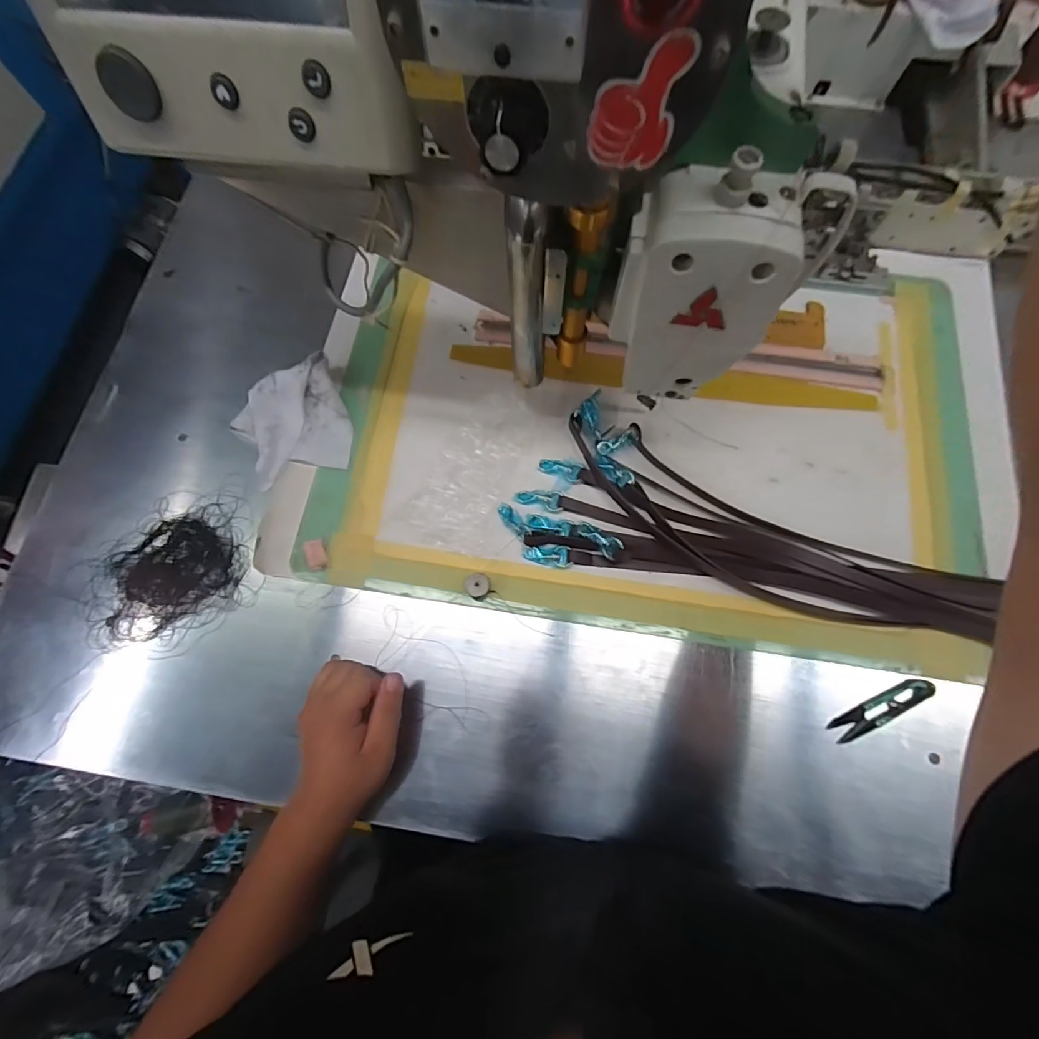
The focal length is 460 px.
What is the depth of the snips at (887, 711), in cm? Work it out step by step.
Edges: (836, 740), (936, 686)
Actual size ≈ 10.7 cm
Size in the image = sqrt((936 - 836)^2 + (740 - 686)^2) = 114 px
Depth = focal length * actual size / size in the image = 460 * 10.7 / 114 = 43.2 cm
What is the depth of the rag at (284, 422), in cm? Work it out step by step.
Edges: (300, 363), (343, 469)
Actual size ≈ 12.5 cm
Size in the image = sqrt((343 - 300)^2 + (469 - 363)^2) = 114 px
Depth = focal length * actual size / size in the image = 460 * 12.5 / 114 = 50.4 cm
